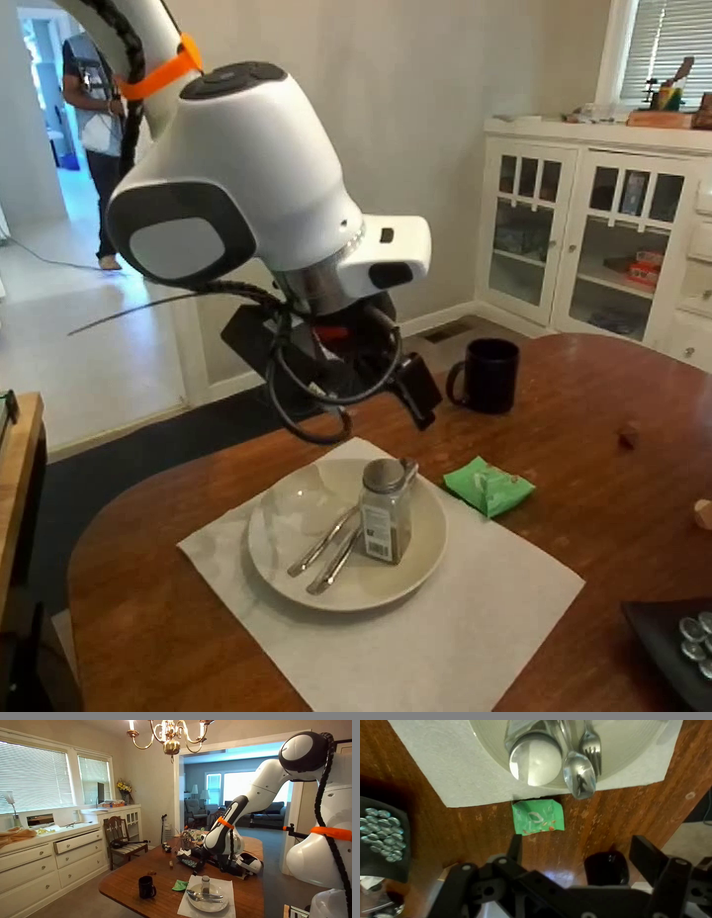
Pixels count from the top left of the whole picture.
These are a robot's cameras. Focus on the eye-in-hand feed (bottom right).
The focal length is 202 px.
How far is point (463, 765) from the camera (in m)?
0.286
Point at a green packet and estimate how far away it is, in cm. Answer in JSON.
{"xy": [538, 816], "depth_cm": 32.6}
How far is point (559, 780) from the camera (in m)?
0.288
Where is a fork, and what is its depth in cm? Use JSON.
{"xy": [591, 747], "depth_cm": 23.5}
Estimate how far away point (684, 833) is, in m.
1.417
